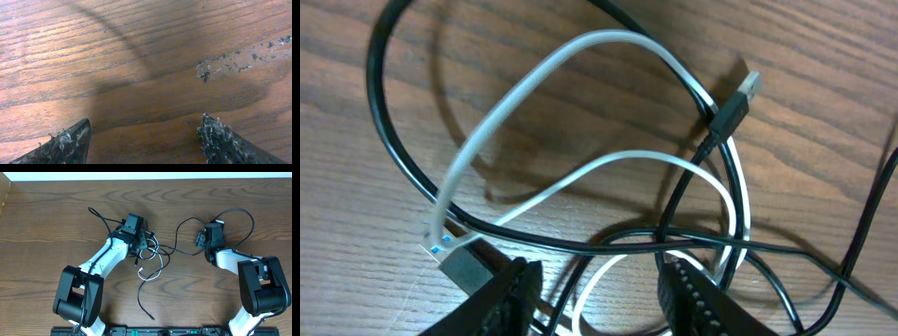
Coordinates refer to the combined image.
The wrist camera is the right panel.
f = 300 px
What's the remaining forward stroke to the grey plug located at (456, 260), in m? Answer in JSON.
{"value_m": 0.026}
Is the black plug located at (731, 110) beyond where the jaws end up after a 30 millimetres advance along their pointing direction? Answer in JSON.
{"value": true}
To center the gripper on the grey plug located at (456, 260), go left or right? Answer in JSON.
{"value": "left"}
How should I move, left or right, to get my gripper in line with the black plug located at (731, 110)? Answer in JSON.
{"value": "right"}
